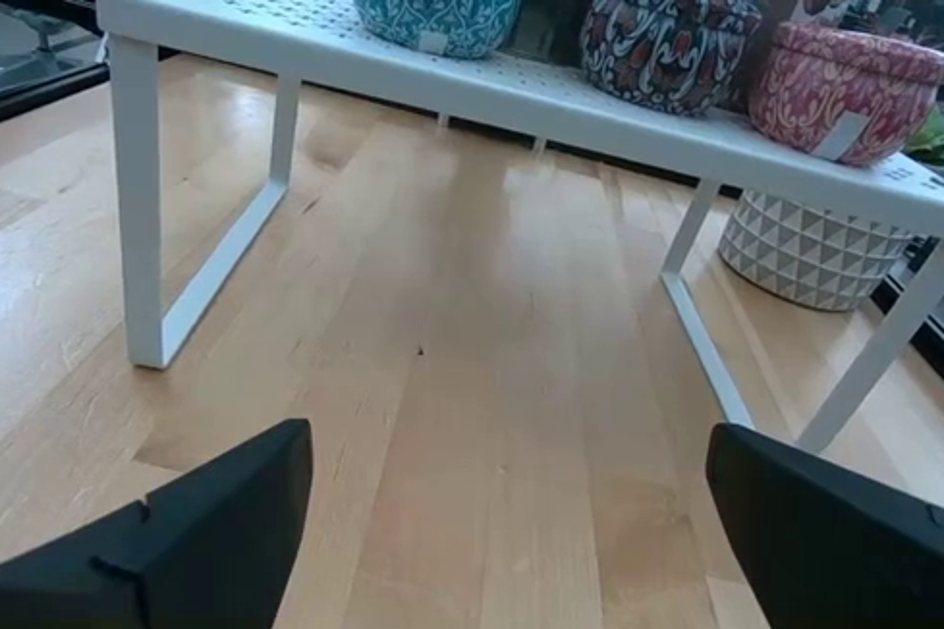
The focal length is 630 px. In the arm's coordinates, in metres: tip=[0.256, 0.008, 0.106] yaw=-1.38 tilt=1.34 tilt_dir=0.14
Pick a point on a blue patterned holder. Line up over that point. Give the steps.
Blue patterned holder: pixel (416, 29)
Spot straight below the gripper: below the picture
Offset right in the picture ≈ -0.034 m
Offset up in the picture ≈ 0.155 m
Picture right, in the arm's axes = (cos(yaw), sin(yaw)) = (cos(-1.38), sin(-1.38)) = (0.190, -0.982)
Picture up, in the arm's axes = (-sin(yaw), cos(yaw)) = (0.982, 0.190)
Move = offset right · picture right + offset up · picture up = -0.034 · (0.190, -0.982) + 0.155 · (0.982, 0.190) = (0.146, 0.063) m
New position = tip + move = (0.256, 0.008) + (0.146, 0.063) = (0.402, 0.071) m
Length of the move = √(0.146² + 0.063²) = 0.159 m
Lined up before the move (within 0.02 m)? 0.159 ≥ 0.02, so no
